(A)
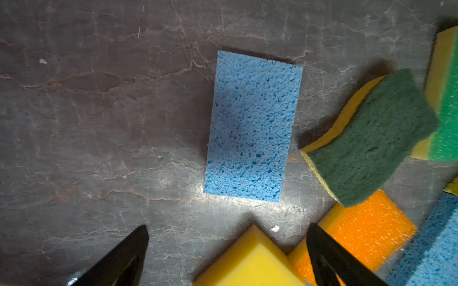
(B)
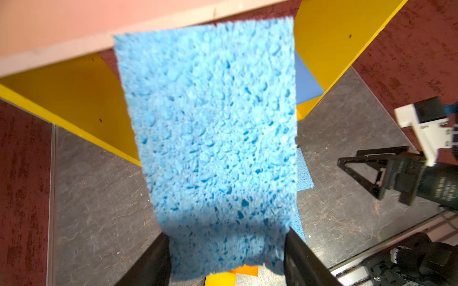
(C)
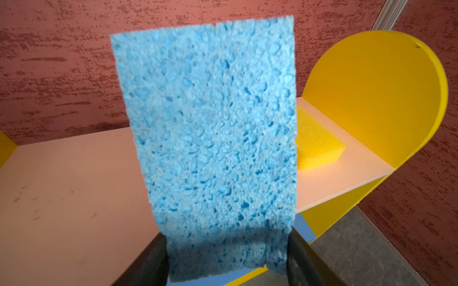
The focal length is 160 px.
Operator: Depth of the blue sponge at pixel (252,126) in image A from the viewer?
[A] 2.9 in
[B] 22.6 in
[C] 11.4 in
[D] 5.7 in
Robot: D
